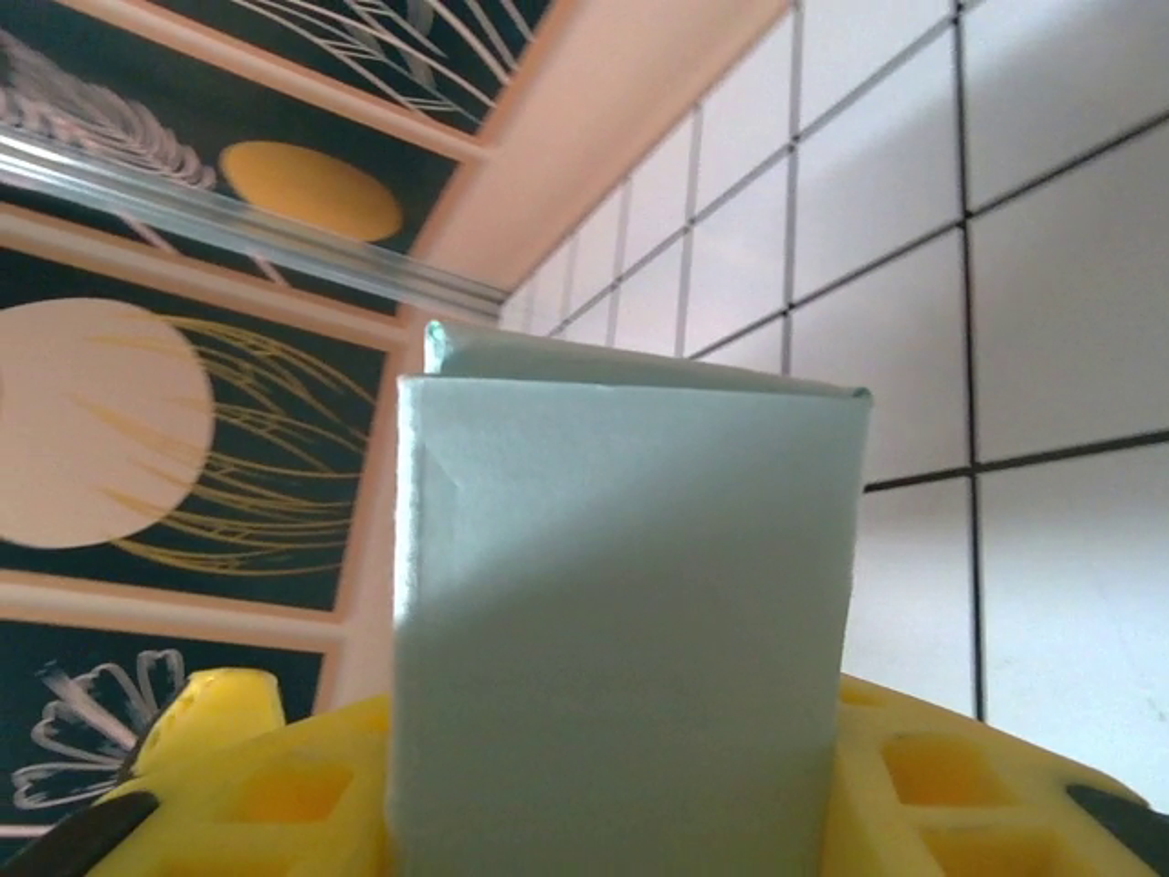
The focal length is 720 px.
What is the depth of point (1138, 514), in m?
0.201
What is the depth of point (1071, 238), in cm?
23.6
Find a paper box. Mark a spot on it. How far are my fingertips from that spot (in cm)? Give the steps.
Where the fingertips would meet: pixel (600, 712), depth ≈ 9.3 cm
Paper box: pixel (627, 528), depth ≈ 6.0 cm
Forward = object depth - fingertip depth = 6.0 - 9.3 = -3.3 cm
Right of the fingertips ≈ 0.2 cm
Down from the fingertips ≈ -2.7 cm
Total distance = sqrt(forward^2 + right^2 + down^2) = sqrt((-3.3)^2 + 0.2^2 + (-2.7)^2) = 4.3 cm
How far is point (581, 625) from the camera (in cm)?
6.1
